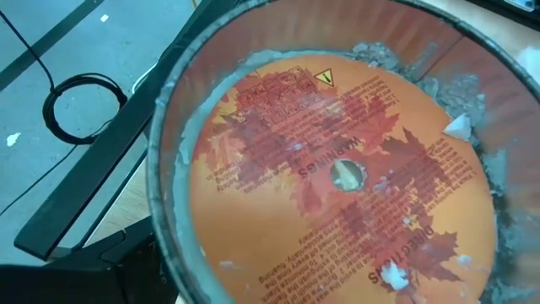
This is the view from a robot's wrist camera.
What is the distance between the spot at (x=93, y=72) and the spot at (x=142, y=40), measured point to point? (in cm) I'd say 27.7 cm.
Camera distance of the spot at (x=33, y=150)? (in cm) Around 105.7 cm.
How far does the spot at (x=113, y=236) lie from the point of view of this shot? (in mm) Around 71 mm.
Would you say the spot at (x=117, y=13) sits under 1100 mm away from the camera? No.
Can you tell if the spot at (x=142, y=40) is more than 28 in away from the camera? Yes.
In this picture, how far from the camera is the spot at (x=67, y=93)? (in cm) It's about 113.1 cm away.
